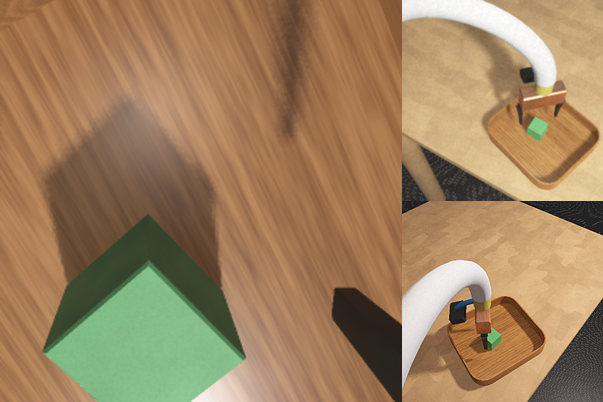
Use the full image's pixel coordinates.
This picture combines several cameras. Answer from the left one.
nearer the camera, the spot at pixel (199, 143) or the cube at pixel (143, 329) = the cube at pixel (143, 329)
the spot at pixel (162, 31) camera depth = 15.0 centimetres
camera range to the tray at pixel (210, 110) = 16.1 centimetres
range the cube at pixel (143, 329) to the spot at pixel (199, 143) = 6.9 centimetres
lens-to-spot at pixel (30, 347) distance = 18.0 centimetres
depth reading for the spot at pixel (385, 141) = 17.2 centimetres
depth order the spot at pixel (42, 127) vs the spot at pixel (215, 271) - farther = the spot at pixel (215, 271)
